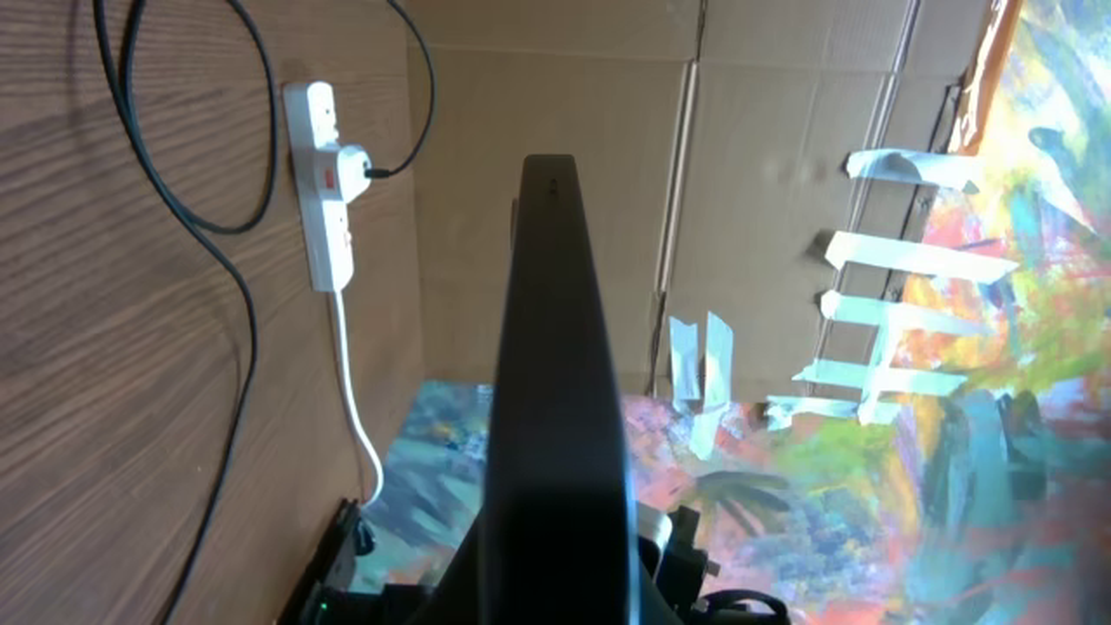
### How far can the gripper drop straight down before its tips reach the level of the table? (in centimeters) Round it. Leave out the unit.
27

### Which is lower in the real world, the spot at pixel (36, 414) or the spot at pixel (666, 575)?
spot at pixel (36, 414)

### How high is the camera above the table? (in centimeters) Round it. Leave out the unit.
27

